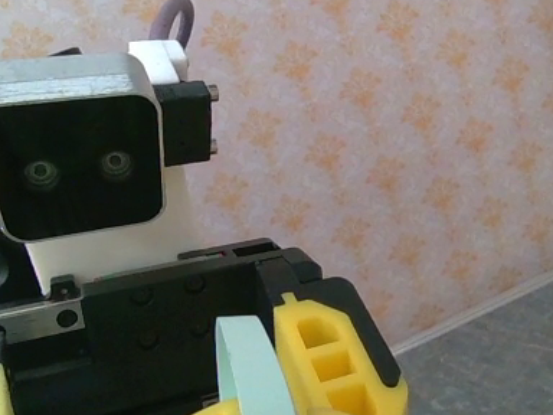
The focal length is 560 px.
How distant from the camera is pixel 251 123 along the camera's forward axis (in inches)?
28.33

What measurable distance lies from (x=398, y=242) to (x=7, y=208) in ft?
2.360

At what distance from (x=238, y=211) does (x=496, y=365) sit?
37.9cm

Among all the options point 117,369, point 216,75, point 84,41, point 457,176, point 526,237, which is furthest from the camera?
point 526,237

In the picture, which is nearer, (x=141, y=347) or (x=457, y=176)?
(x=141, y=347)

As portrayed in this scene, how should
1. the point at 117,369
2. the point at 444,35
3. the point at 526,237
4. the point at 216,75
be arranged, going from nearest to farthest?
the point at 117,369, the point at 216,75, the point at 444,35, the point at 526,237

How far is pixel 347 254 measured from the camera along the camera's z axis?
803mm

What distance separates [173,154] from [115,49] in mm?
548

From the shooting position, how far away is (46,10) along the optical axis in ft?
2.080

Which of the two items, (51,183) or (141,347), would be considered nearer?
(51,183)

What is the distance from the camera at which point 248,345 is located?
97 millimetres

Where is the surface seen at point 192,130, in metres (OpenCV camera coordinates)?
(-0.024, -0.022, 0.160)

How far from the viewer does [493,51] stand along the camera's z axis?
0.764 meters

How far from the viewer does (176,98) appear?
0.154m

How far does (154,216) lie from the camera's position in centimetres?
15.8

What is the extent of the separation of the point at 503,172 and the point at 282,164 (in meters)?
0.334

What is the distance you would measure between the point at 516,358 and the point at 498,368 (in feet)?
0.086

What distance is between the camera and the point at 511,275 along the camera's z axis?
0.876m

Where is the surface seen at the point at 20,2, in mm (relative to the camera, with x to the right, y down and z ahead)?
(-280, -225, 627)

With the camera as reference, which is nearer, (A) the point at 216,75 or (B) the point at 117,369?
(B) the point at 117,369

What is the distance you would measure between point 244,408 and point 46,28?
0.653m

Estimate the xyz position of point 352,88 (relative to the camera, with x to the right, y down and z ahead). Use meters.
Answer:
(0.099, -0.154, 0.735)

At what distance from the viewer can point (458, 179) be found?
31.81 inches
